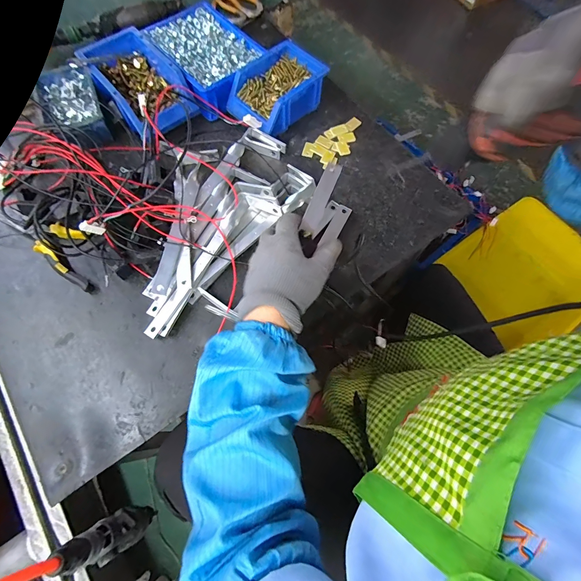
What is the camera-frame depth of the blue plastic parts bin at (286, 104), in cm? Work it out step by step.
Opposite edges: (234, 117), (318, 59)
Actual size parallel to the image plane ≈ 17.7 cm
Apparent size = √((318 − 234)² + (117 − 59)²) = 102 px
Focal length ≈ 320 px
Depth = focal length × actual size / apparent size = 320 × 17.7 / 102 = 55.5 cm
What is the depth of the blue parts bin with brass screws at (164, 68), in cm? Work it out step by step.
Opposite edges: (104, 38), (177, 126)
Actual size parallel to the image plane ≈ 19.7 cm
Apparent size = √((177 − 104)² + (126 − 38)²) = 114 px
Depth = focal length × actual size / apparent size = 320 × 19.7 / 114 = 55.3 cm
